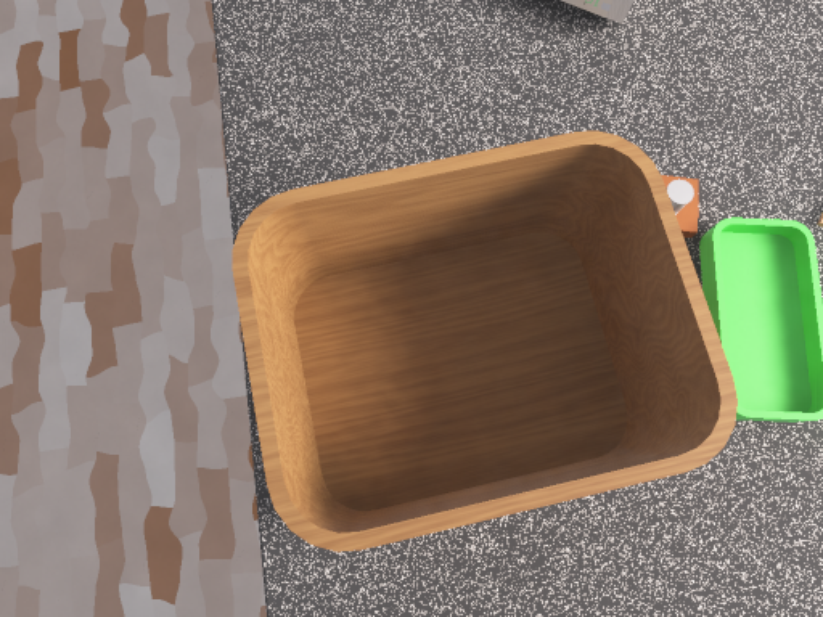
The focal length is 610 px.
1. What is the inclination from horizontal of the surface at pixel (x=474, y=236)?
89°
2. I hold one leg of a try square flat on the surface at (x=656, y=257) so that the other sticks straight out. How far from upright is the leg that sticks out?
90°
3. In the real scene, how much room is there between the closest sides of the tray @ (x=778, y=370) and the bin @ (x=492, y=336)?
2.3 in
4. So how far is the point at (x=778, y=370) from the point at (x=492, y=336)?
8.4 in
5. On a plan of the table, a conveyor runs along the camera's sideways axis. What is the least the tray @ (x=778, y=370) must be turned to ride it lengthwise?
87°
